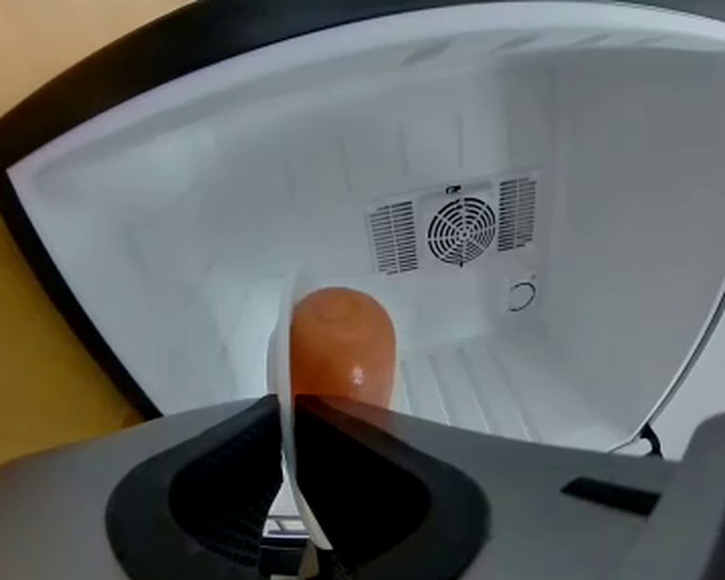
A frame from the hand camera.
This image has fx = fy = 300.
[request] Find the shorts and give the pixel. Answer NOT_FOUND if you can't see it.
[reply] NOT_FOUND
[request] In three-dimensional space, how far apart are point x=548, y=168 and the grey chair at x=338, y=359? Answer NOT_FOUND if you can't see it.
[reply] NOT_FOUND
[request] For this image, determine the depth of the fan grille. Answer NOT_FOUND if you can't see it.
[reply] 35.4 centimetres
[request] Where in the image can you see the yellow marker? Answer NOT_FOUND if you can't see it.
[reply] NOT_FOUND
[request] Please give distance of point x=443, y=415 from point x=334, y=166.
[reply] 31.9 centimetres
